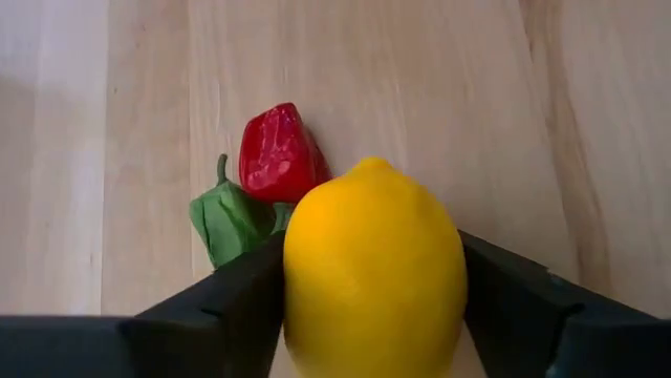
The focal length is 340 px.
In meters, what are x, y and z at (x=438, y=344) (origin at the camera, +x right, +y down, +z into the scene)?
(0.022, 0.034, 0.075)

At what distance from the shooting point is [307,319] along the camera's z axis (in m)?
0.076

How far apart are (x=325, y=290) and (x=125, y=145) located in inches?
5.36

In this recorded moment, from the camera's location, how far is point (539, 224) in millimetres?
110

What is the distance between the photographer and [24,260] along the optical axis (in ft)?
0.531

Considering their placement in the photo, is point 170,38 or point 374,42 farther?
point 170,38

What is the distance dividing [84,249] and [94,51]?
10.0 centimetres

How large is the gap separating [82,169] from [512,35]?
0.196 meters

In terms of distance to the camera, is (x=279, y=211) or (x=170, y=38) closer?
(x=279, y=211)

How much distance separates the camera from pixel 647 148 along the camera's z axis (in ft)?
0.348

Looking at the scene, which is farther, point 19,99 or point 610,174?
point 19,99

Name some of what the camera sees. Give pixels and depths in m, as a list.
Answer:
- yellow lemon (374, 267): 0.072 m

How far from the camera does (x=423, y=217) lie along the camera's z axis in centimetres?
7.8

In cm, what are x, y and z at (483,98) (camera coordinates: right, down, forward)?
(5.2, -3.4, 12.1)

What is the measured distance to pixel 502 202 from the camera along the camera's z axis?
0.114m

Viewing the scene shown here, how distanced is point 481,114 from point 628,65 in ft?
0.157

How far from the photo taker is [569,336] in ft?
0.179

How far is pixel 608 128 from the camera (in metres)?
0.109
